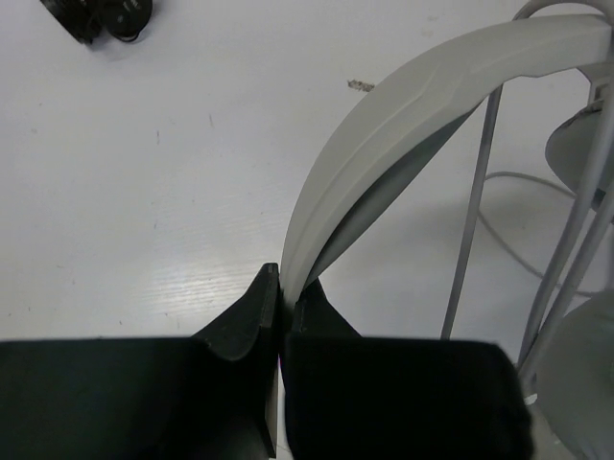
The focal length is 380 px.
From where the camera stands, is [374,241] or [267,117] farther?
[267,117]

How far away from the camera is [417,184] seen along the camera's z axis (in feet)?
1.33

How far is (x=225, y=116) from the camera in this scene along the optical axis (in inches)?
17.01

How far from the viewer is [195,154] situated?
428mm

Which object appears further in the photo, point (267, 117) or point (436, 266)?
point (267, 117)

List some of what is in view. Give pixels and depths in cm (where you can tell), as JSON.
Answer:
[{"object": "pale cable", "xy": [471, 230]}, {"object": "earcup", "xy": [581, 144]}, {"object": "wide headband", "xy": [403, 116], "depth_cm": 10.2}]

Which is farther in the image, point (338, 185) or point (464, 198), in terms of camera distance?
point (464, 198)

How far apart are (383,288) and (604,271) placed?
224 mm

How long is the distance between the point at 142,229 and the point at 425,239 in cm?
30.9

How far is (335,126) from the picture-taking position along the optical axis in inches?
16.58

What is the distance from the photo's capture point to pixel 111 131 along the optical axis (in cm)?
43.9

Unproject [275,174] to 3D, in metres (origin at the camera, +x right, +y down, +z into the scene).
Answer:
(-0.035, -0.065, 0.418)

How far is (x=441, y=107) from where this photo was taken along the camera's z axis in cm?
9.7

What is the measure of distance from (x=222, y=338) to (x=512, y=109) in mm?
440

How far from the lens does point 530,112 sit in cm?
40.8

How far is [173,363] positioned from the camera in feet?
0.12

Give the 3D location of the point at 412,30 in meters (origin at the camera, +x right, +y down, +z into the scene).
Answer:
(0.121, -0.235, 0.432)

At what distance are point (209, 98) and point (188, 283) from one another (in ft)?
0.70
